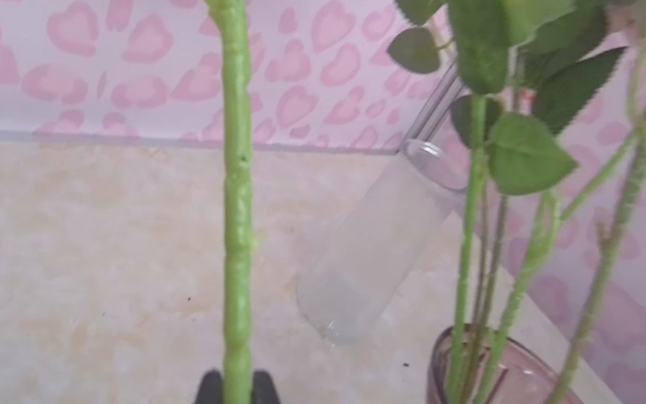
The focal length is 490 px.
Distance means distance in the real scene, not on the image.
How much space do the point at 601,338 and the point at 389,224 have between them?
1.541ft

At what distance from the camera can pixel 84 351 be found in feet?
1.297

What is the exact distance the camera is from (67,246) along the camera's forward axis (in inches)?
17.65

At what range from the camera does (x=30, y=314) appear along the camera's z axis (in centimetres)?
38.9

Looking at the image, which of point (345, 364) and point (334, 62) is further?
point (334, 62)

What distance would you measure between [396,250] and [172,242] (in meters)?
0.229

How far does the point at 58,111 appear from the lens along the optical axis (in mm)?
541

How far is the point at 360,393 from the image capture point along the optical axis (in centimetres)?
51.6

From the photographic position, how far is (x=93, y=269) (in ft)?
1.469

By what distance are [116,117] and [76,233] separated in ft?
0.604

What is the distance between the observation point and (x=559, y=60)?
26.1 centimetres

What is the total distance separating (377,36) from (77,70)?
17.35 inches

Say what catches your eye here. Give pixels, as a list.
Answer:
- clear glass cylinder (377,243)

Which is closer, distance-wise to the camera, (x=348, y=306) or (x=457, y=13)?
(x=457, y=13)

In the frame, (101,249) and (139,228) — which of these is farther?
(139,228)

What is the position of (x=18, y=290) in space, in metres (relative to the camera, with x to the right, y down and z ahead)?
(-0.263, 0.072, 0.397)

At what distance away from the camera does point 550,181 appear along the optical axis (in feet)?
0.691

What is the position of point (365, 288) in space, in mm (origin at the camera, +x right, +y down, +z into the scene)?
(36, 76, 510)
